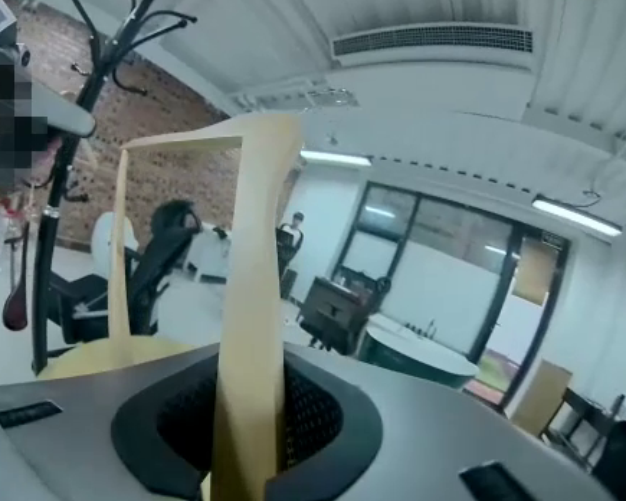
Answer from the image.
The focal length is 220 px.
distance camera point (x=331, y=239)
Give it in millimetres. 4781mm
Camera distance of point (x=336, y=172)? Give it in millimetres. 4951mm
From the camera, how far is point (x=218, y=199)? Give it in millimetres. 3441mm
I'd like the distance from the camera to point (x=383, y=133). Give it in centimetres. 316.7cm
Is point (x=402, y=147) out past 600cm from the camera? no
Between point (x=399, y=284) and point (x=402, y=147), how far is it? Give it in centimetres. 246.6cm
